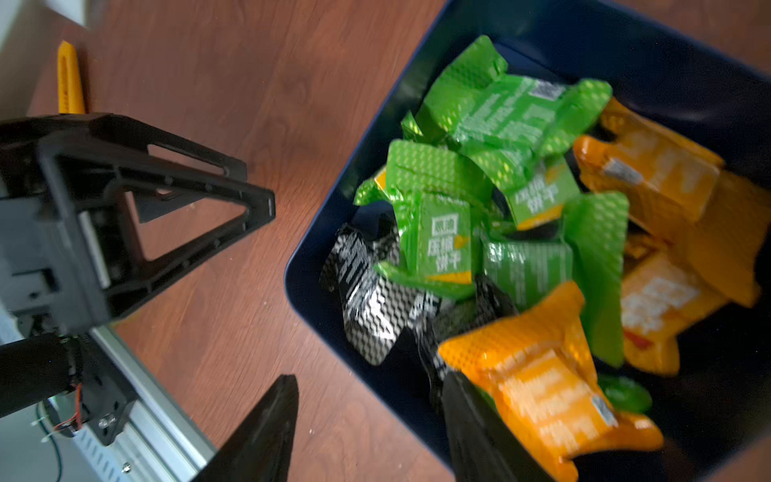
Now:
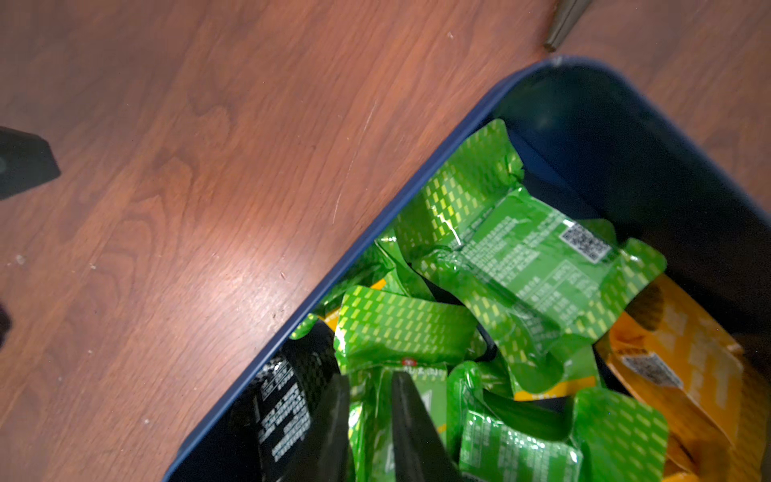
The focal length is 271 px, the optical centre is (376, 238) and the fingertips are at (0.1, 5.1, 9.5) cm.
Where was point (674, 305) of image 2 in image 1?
[643, 132]
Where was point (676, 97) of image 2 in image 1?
out of view
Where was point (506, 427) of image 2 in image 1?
[513, 246]
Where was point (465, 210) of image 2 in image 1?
[464, 102]
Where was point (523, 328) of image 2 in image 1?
[507, 160]
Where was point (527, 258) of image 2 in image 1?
[505, 113]
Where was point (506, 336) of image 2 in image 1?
[497, 170]
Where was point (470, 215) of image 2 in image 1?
[468, 103]
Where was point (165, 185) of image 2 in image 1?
[270, 140]
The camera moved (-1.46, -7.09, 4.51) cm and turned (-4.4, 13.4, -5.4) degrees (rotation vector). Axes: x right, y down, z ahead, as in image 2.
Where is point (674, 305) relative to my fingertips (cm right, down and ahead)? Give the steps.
In image 1: (643, 132)
Lens distortion: small
Corrected for the turn = (643, 132) rotated by (4.4, -13.4, 5.4) degrees = (553, 148)
Shift in y = 148 − 305 = -157 px
Pixels from centre = 148 − 238 = -90 px
Depth = (focal length × move down − pixels from centre × move ahead) / shift = (271 × (-7.09) − (-90) × 4.51) / (-157) = (-1921.39 − (-405.9)) / (-157) = -1515.49 / (-157) = 9.7 cm
Right of the camera = (x − centre x) × depth / focal length = (674 − 376) × 9.7 / 271 = 10.7 cm
Down from the camera = (y − centre y) × depth / focal length = (305 − 238) × 9.7 / 271 = 2.4 cm
Offset = (right, down, depth) − fingertips = (10.7, 2.4, 9.7) − (0.1, 5.1, 9.5) = (10.6, -2.7, 0.2) cm
If I closed now, would that point be between the fingertips? no
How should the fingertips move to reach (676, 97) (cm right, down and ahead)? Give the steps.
In image 1: out of view, so can't triangulate
Depth by eye ≈ 11.8 cm
Right of the camera ≈ 13.2 cm
Down from the camera ≈ -5.7 cm
Offset = (right, down, depth) − fingertips = (13.2, -5.7, 11.8) − (0.1, 5.1, 9.5) = (13.1, -10.8, 2.3) cm
If I closed now, would that point be between the fingertips? no
